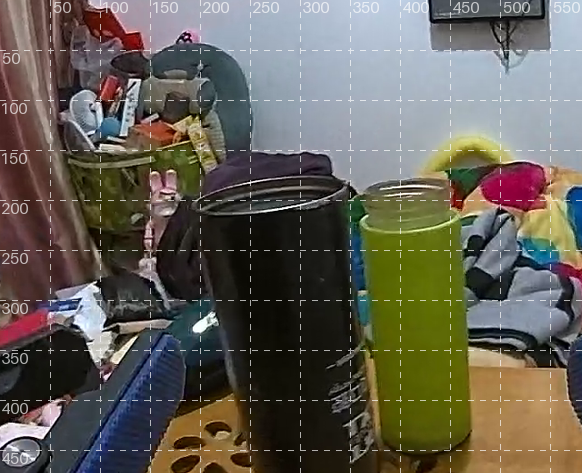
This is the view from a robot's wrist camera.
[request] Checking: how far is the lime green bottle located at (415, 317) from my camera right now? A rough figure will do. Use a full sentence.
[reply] In camera coordinates, the lime green bottle located at (415, 317) has a depth of 1 foot.
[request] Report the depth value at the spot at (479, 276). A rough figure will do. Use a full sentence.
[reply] The camera depth at the spot at (479, 276) is 3 feet.
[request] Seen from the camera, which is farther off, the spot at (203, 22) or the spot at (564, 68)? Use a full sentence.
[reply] As for the spot at (203, 22) and the spot at (564, 68), the farther away is the spot at (203, 22).
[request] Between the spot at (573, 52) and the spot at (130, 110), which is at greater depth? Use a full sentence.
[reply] Seen from the camera, of the spot at (573, 52) and the spot at (130, 110) the further one is the spot at (130, 110).
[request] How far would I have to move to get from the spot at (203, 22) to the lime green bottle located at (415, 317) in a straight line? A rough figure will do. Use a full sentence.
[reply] The vector from the spot at (203, 22) to the lime green bottle located at (415, 317) has a length of 7 feet.
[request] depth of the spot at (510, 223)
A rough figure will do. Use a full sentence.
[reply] The spot at (510, 223) sits 3 feet from the camera.
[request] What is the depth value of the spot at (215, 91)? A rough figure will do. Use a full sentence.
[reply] In this image, the depth of the spot at (215, 91) is roughly 7 feet.
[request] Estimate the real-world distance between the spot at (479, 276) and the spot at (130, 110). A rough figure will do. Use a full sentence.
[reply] Measured point to point, the spot at (479, 276) and the spot at (130, 110) are 6 feet apart.
